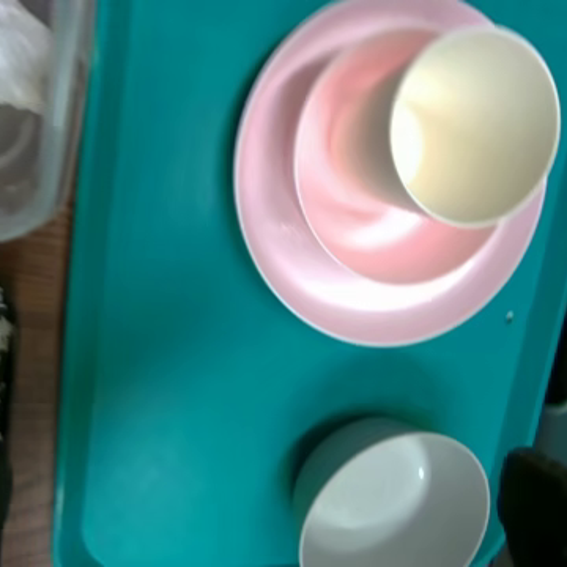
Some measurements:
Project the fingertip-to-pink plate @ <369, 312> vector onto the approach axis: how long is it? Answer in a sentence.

The forward distance from the fingertips along the approach axis to the pink plate @ <369, 312> is 19.1 centimetres.

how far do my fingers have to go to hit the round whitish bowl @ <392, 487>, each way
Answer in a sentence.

The gripper-frame move from the fingertips to the round whitish bowl @ <392, 487> is 9.0 centimetres to the right, 19.5 centimetres down and 17.3 centimetres forward.

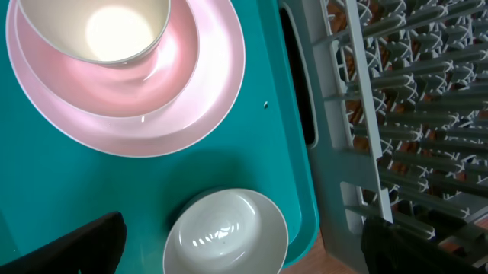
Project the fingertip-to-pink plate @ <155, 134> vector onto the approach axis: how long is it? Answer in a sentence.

The forward distance from the fingertips along the approach axis to the pink plate @ <155, 134> is 14.2 centimetres.

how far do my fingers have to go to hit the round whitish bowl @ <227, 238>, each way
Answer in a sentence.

The gripper-frame move from the fingertips to the round whitish bowl @ <227, 238> is 1.9 centimetres to the left, 14.9 centimetres down and 12.7 centimetres forward.

